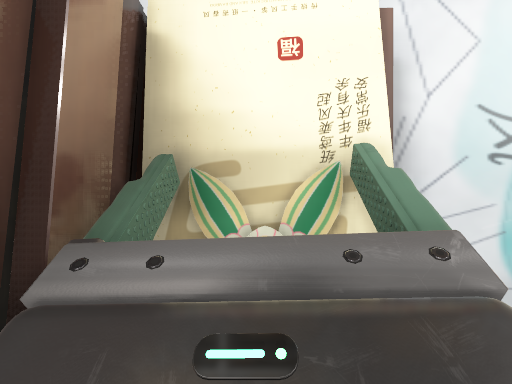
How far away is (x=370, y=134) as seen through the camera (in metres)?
0.171

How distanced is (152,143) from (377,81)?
0.481 feet

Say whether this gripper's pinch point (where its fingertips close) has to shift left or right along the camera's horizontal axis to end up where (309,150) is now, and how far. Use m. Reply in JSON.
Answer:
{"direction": "right", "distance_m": 0.029}

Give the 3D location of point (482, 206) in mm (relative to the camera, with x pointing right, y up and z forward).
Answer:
(181, -12, 225)

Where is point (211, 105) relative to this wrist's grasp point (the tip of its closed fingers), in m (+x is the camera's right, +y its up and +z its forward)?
(-0.032, 0.039, 0.018)

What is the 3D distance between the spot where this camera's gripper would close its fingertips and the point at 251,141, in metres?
0.021

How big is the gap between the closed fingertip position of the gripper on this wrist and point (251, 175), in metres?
0.013

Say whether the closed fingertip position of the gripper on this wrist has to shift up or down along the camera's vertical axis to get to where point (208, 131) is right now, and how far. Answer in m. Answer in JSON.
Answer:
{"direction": "up", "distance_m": 0.022}

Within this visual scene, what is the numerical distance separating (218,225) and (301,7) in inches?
5.96

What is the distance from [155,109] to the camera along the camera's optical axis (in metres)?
0.184

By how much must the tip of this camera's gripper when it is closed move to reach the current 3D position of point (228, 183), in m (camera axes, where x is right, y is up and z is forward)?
(-0.020, -0.011, 0.010)

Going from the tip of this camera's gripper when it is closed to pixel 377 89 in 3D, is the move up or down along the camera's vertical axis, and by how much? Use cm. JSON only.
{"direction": "up", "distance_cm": 4.7}

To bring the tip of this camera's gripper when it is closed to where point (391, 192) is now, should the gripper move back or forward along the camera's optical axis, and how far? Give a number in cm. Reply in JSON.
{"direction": "back", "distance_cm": 5.0}

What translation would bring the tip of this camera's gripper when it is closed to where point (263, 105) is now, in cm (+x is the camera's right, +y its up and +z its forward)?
(0.1, 3.9, 1.5)

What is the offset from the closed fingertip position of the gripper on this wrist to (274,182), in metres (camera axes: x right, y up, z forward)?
(0.008, -0.010, 0.008)

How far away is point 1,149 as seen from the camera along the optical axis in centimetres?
11.3

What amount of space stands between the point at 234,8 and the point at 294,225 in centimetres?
14.9

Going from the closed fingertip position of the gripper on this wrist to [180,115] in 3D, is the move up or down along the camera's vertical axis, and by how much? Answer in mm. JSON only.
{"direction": "up", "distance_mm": 33}

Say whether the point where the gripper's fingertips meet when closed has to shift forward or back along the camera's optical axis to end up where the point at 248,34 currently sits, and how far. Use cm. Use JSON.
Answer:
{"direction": "forward", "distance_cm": 2.3}

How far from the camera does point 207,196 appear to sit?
17.0 centimetres
